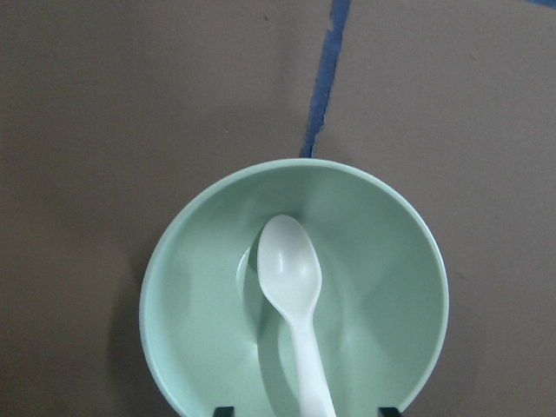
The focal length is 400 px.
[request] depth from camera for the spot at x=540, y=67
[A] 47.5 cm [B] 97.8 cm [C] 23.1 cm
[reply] C
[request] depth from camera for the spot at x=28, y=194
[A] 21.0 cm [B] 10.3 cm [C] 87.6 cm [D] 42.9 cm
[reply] A
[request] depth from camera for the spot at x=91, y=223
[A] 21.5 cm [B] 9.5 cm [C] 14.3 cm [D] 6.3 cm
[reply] A
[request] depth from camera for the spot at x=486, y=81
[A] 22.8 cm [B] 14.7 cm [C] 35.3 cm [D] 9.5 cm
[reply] A
